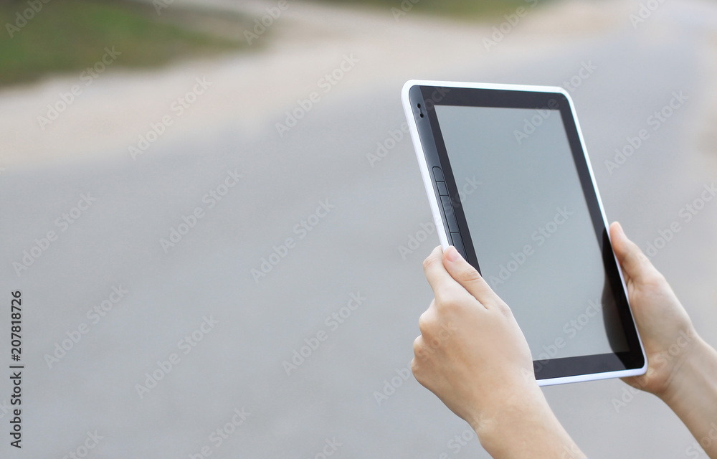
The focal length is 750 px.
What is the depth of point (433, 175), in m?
0.563
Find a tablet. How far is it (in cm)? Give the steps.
Position in the image: (528, 220)
Endpoints: (453, 82), (610, 377)
Apparent size = √((610 - 453)² + (377 - 82)²) = 334 px
True size ≈ 27.0 cm
Depth = focal length · true size / apparent size = 750 · 27.0 / 334 = 60.6 cm
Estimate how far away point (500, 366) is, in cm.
51.6
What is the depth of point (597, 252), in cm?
64.4
